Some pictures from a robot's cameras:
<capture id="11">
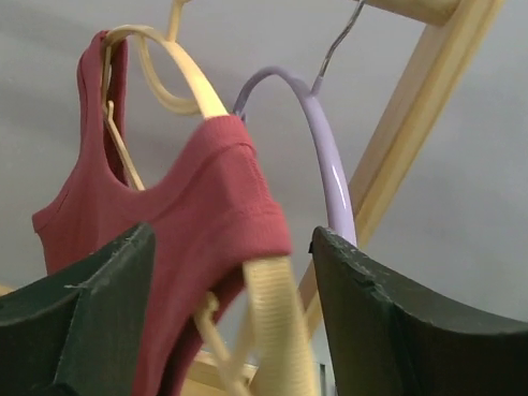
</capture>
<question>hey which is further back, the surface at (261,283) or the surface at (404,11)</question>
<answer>the surface at (404,11)</answer>
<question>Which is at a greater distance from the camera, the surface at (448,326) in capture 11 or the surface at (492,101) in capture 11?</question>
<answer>the surface at (492,101) in capture 11</answer>
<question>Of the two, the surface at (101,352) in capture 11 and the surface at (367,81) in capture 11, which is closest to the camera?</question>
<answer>the surface at (101,352) in capture 11</answer>
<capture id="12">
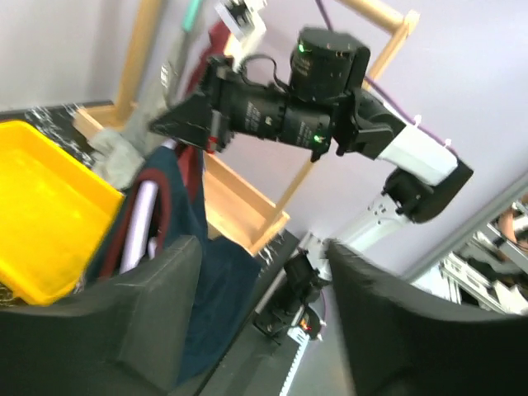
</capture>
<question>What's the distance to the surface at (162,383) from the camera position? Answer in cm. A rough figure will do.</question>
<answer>9 centimeters</answer>
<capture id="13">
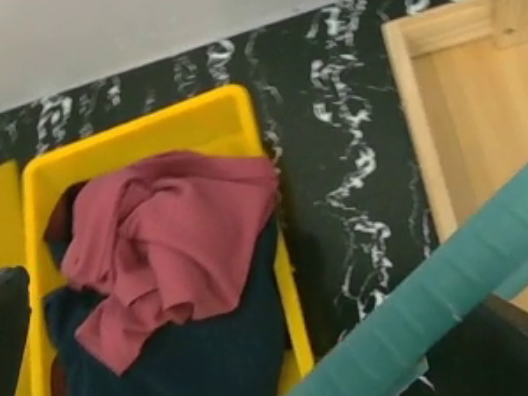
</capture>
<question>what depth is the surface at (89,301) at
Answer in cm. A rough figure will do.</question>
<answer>59 centimeters</answer>
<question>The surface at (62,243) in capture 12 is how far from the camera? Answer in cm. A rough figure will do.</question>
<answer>57 centimeters</answer>
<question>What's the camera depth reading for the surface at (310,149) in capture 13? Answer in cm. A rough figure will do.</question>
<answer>69 centimeters</answer>
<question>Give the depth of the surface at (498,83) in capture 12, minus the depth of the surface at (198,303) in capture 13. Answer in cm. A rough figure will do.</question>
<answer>19 centimeters</answer>
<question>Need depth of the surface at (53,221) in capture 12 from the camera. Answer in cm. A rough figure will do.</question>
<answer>59 centimeters</answer>
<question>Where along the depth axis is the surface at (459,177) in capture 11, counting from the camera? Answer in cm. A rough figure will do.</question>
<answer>51 centimeters</answer>
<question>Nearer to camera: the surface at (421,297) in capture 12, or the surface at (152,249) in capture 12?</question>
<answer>the surface at (421,297) in capture 12</answer>
